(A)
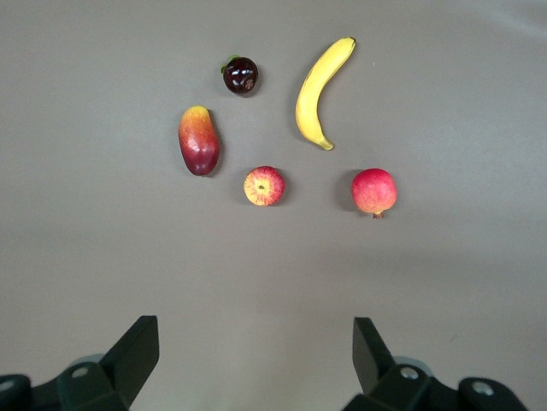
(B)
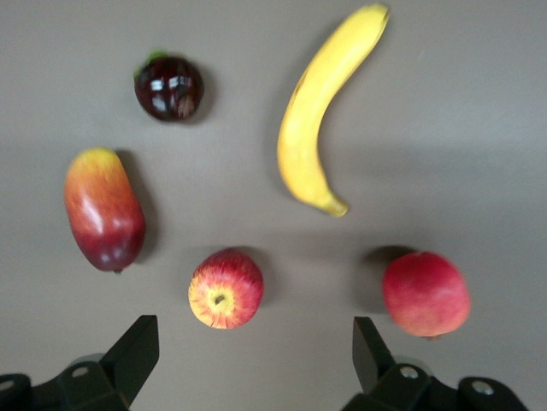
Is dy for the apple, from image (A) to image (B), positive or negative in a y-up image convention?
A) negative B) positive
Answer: A
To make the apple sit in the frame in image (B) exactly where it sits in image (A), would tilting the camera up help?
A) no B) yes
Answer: A
